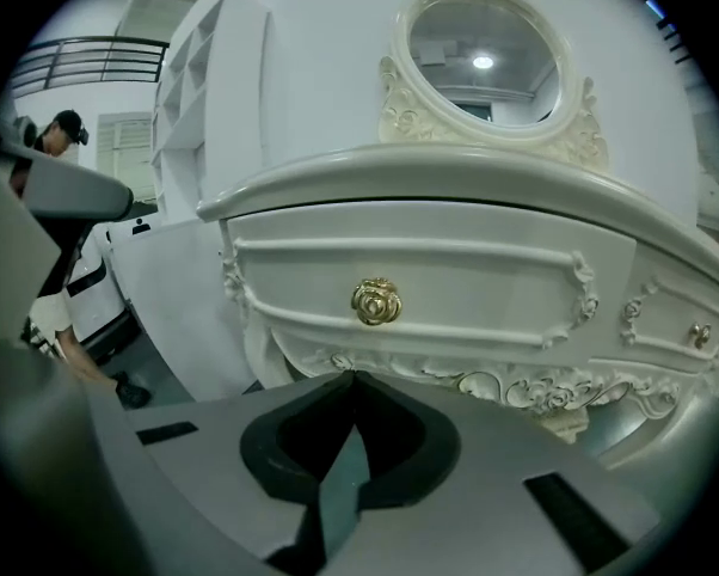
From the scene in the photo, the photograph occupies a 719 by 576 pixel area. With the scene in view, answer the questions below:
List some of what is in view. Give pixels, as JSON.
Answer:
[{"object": "gold rose knob", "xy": [376, 302]}]

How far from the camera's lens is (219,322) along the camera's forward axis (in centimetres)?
55.0

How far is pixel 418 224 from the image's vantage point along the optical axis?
108mm

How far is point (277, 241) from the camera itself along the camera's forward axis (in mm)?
136

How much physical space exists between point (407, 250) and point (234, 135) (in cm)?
78.3

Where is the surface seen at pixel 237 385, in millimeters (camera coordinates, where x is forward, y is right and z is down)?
(624, -521, 421)

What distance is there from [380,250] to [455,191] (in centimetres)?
6.1

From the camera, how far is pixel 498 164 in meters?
0.074

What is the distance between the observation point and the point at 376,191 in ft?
0.338

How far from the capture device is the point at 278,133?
521 mm

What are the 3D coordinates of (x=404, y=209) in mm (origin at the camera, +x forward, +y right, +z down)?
(103, 28, -48)

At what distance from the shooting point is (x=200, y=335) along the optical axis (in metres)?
0.483

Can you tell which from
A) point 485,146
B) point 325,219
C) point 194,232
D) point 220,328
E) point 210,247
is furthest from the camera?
point 220,328

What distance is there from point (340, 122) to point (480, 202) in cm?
60.1

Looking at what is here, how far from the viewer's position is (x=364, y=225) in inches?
4.87

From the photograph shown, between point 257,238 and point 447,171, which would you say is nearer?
point 447,171

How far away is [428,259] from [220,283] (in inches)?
27.03

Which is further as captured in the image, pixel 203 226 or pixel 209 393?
pixel 209 393
